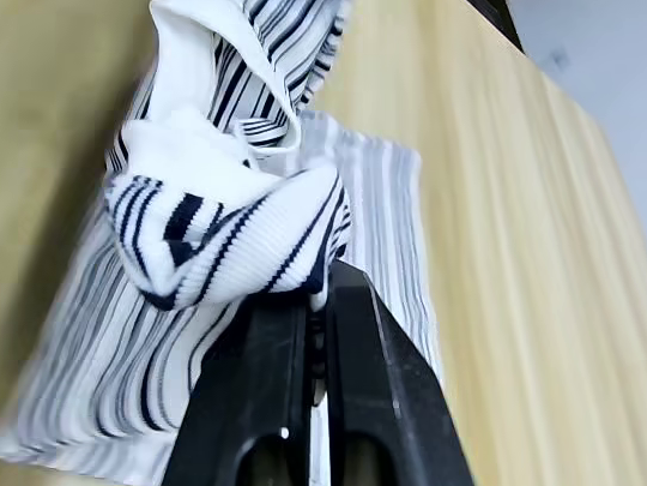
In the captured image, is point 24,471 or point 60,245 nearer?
point 24,471

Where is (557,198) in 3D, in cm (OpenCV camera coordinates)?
(35.2, -6.7, 54.9)

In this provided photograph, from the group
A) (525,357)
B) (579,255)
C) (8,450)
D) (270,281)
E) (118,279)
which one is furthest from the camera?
(579,255)

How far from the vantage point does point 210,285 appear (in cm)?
6.3

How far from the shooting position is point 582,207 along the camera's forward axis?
23.43 inches

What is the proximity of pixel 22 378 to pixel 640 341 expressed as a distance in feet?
2.284

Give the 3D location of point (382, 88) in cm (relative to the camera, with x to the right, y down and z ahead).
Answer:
(6.4, -16.8, 39.7)

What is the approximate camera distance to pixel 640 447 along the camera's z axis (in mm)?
410

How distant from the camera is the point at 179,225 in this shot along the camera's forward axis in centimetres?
6.7

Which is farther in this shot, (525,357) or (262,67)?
(525,357)

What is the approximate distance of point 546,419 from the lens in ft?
1.091

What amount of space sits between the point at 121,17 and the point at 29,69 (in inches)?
3.03

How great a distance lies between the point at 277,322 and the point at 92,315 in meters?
0.141

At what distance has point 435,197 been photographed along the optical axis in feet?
1.219

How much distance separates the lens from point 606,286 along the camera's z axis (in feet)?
1.725

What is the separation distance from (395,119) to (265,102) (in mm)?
258

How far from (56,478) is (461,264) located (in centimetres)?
32.7

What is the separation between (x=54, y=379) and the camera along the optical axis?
0.494 ft

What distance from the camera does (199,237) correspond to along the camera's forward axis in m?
0.067

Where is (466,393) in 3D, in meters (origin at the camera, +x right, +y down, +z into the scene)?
(0.114, 0.120, 0.290)

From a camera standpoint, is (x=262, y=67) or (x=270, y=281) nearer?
(x=270, y=281)

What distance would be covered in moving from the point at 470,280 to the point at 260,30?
0.942 ft

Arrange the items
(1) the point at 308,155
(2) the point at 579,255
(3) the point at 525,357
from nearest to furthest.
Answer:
(1) the point at 308,155
(3) the point at 525,357
(2) the point at 579,255
